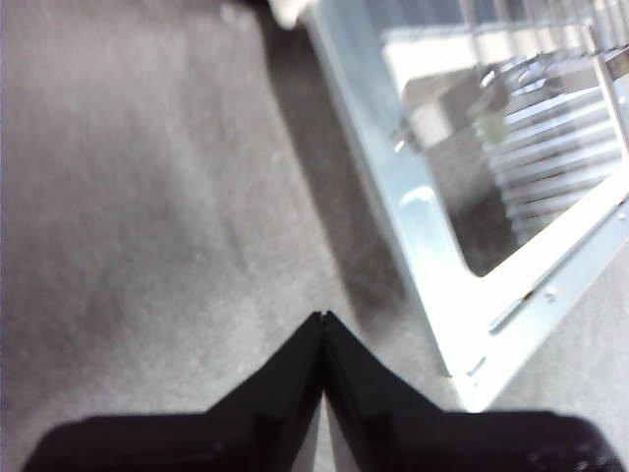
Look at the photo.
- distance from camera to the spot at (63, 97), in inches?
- 5.6 in
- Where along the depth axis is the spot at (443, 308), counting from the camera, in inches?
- 6.9 in
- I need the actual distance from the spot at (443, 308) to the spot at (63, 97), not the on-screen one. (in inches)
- 6.0 in
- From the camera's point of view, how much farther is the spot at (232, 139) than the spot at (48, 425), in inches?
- 1.9 in
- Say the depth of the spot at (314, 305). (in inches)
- 7.5 in
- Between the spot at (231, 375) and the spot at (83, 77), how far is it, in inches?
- 4.5 in
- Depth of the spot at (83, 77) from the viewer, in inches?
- 5.8 in
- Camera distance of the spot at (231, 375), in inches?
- 6.5 in
